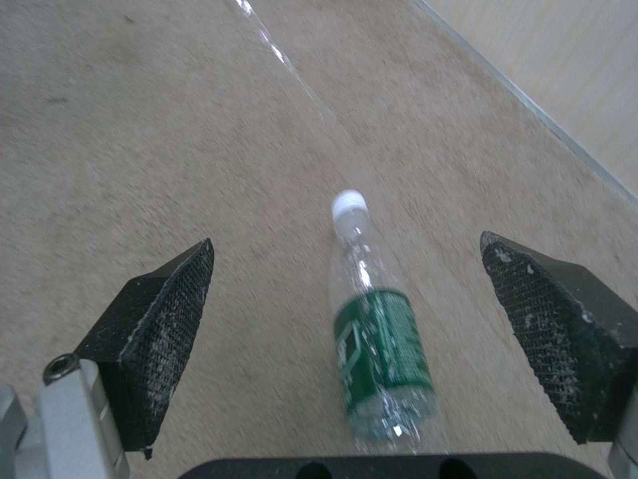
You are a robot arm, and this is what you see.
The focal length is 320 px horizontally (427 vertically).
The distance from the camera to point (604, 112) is 18.3 inches.
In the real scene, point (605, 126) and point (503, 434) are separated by 16.9 inches, point to point.
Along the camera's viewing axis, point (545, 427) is 10.2 inches out.
